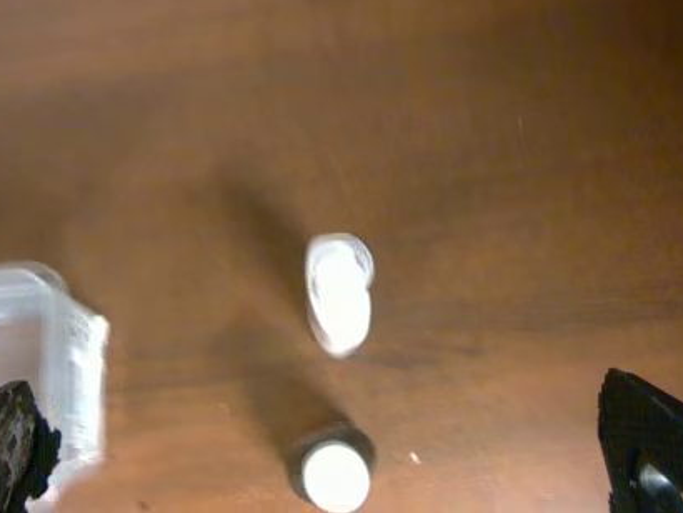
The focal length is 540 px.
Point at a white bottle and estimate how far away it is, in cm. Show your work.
Position in the image: (339, 290)
Endpoints: (307, 294), (370, 294)
Apparent size = 370 - 307 = 63 px
Real size ~ 3.3 cm
Depth = focal length * real size / apparent size = 540 * 3.3 / 63 = 28.3 cm
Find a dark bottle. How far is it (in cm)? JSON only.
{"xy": [334, 470], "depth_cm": 25.6}
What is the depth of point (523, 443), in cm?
35.6
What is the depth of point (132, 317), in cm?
38.9
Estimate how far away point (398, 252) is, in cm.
40.0
